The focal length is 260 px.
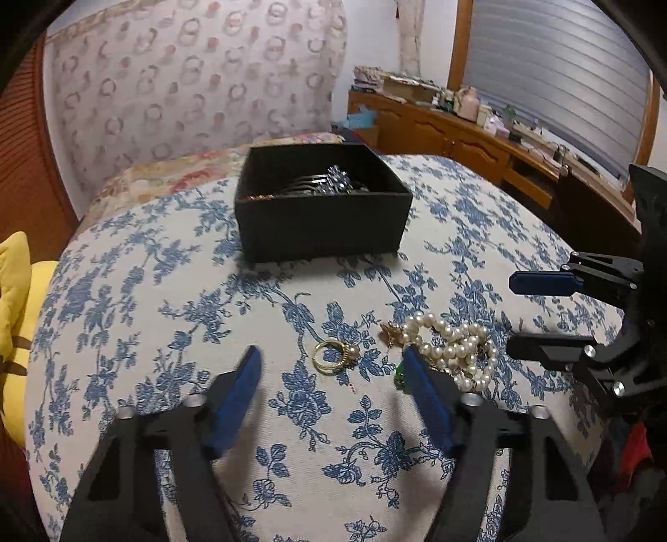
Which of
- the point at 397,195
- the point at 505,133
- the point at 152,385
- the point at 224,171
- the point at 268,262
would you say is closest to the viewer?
the point at 152,385

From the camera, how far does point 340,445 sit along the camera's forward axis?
112 millimetres

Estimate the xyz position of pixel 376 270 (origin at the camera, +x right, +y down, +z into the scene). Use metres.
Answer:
(0.034, -0.011, 0.200)

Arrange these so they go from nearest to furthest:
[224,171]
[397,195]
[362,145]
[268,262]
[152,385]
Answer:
[152,385] → [397,195] → [268,262] → [362,145] → [224,171]

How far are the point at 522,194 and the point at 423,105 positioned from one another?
889mm

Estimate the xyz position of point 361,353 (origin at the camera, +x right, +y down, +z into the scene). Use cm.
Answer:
(1.7, 4.2, 15.1)

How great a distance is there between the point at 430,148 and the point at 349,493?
1717mm

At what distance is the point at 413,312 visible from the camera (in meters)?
0.17

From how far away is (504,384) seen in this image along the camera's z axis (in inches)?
5.33

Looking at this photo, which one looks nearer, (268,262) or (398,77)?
(268,262)

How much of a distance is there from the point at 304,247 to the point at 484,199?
0.978 feet

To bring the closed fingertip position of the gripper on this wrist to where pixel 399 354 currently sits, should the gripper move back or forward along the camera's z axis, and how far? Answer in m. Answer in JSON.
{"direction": "forward", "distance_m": 0.021}

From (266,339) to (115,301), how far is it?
0.471ft

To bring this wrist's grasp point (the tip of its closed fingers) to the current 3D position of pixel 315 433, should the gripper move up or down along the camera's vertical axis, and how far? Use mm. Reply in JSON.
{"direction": "down", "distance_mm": 42}

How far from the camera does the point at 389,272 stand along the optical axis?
20.0 cm

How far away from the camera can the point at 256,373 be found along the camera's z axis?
0.11 metres

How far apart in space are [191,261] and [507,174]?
141.3 cm

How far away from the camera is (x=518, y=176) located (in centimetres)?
95.5

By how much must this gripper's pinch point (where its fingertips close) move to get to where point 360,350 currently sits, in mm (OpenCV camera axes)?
(17, 6, 22)

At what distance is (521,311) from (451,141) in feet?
4.80

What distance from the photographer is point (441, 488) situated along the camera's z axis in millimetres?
94

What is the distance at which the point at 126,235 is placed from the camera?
0.714ft

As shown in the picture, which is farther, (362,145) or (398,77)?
(398,77)

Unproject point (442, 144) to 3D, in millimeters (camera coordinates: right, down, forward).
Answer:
(667, -850, 1290)

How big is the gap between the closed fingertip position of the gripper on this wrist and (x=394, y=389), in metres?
0.04

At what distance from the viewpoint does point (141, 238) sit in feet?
0.70
